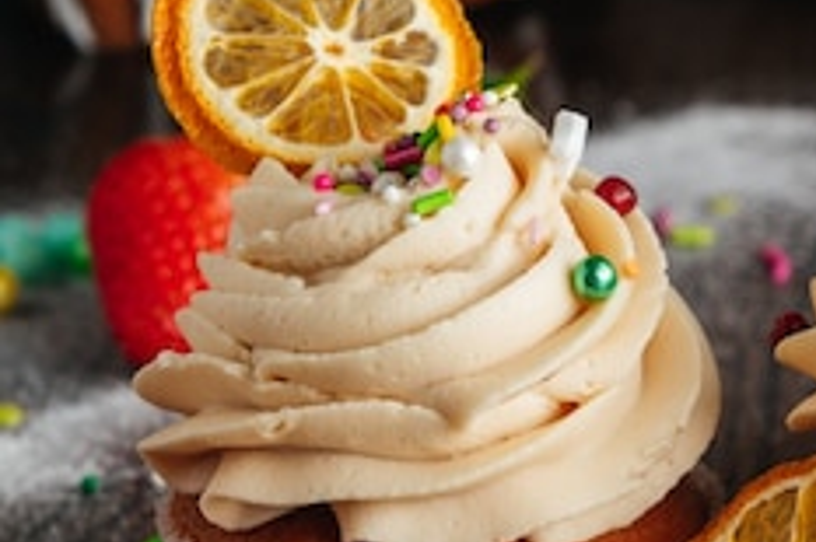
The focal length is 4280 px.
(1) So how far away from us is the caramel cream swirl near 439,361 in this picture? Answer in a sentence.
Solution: The caramel cream swirl near 439,361 has a depth from the camera of 482 millimeters.
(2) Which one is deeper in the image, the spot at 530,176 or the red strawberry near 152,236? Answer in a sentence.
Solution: Ranking the red strawberry near 152,236 and the spot at 530,176 by depth, the farther comes out as the red strawberry near 152,236.
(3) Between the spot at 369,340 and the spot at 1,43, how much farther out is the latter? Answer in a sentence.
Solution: The spot at 1,43 is farther from the camera than the spot at 369,340 by 282 millimeters.
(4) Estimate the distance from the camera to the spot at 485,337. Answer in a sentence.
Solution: The spot at 485,337 sits 484 millimeters from the camera.
